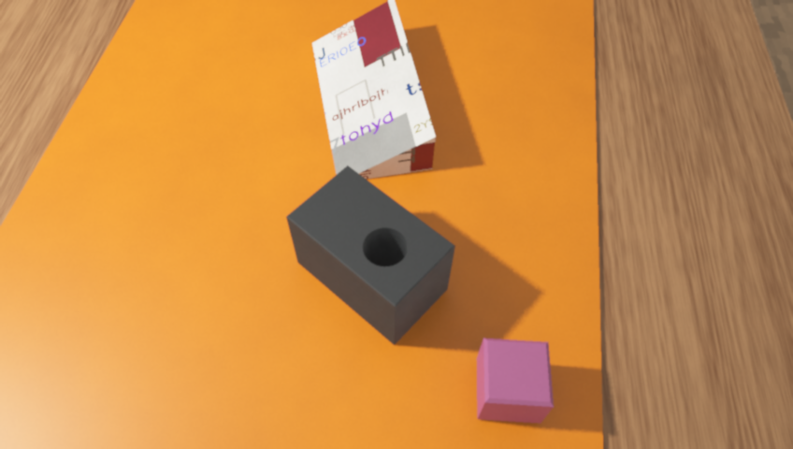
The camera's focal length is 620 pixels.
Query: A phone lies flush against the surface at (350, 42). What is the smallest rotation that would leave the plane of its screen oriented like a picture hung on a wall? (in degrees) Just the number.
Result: 63
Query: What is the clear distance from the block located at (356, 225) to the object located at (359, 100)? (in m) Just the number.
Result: 0.02
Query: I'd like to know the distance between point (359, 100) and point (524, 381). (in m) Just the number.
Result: 0.17
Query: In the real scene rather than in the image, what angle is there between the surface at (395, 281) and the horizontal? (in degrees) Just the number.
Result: 0
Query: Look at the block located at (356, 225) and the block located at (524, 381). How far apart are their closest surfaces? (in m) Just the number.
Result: 0.03
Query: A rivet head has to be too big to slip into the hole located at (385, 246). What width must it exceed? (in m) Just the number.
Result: 0.02
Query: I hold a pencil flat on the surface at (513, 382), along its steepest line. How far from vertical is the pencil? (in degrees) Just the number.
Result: 90
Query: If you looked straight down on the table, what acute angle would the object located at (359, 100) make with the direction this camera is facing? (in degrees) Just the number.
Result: 12
